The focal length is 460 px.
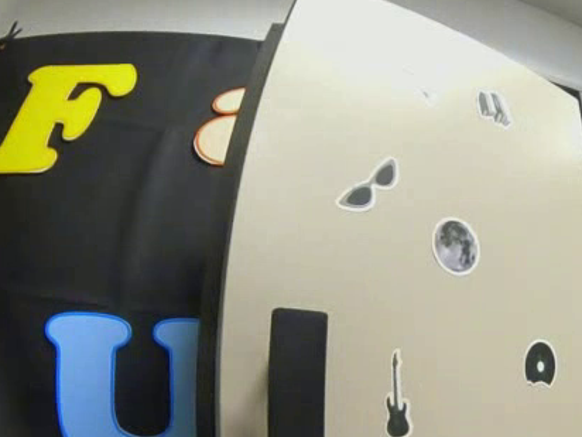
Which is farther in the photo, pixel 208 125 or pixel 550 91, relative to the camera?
pixel 208 125

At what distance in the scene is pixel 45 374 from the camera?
2.235 feet

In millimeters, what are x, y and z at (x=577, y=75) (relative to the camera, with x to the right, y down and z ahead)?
(1068, -746, 1514)

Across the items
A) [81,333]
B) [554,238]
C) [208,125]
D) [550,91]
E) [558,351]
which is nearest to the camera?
[558,351]

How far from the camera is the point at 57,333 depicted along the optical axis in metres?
0.715

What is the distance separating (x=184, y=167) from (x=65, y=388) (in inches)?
19.84

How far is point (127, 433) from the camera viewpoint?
2.220 feet

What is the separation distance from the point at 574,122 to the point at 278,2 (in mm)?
1031

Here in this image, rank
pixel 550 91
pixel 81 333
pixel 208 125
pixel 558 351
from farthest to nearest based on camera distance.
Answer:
pixel 208 125 → pixel 81 333 → pixel 550 91 → pixel 558 351

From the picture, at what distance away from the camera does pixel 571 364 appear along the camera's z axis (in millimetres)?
330

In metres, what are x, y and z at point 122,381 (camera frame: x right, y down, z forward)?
(-0.313, 0.289, 0.712)

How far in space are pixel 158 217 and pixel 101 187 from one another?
5.58 inches

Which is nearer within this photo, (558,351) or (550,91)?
(558,351)

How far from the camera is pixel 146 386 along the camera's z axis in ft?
2.356

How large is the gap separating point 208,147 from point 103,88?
0.309 metres

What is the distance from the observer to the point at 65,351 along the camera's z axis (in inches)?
27.82

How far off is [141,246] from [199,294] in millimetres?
150

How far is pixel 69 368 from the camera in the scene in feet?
2.287

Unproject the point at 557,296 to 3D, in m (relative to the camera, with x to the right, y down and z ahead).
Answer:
(0.239, 0.073, 0.351)

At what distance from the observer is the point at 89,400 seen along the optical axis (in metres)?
0.683

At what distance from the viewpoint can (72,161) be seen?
0.835 m

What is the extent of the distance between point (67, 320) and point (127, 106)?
489 millimetres

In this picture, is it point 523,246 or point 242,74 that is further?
point 242,74
